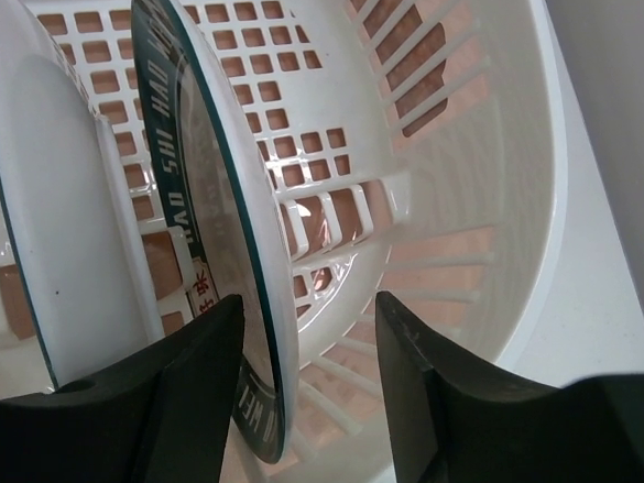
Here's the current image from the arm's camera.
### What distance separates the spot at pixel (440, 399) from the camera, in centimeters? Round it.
About 7 cm from the camera.

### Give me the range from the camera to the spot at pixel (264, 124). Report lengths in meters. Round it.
Depth: 0.32 m.

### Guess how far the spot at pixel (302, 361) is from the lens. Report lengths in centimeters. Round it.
29 cm or so.

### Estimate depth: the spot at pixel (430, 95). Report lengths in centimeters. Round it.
Roughly 28 cm.

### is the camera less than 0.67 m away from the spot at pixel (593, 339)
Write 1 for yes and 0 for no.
1

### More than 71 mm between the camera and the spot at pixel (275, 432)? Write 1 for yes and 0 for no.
1

